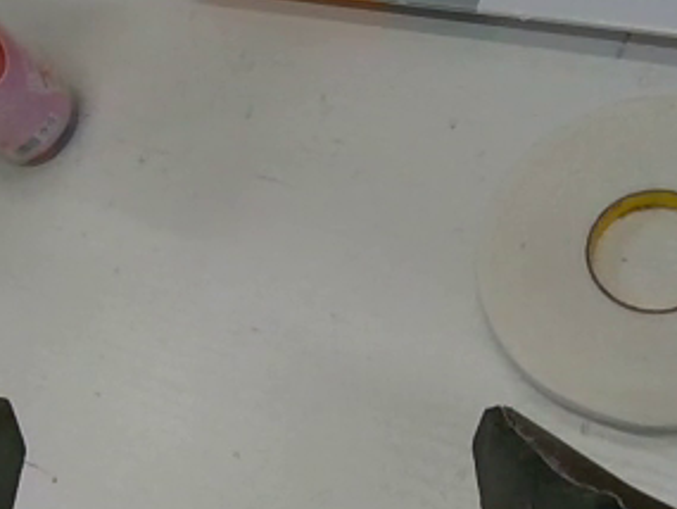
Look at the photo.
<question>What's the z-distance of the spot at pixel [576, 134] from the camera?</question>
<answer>12.5 in</answer>
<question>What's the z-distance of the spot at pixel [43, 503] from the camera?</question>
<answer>13.0 in</answer>
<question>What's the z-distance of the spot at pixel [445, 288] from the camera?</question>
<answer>12.5 in</answer>
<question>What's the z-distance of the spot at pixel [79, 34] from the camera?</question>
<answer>16.4 in</answer>
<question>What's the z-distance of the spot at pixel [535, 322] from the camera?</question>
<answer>11.7 in</answer>
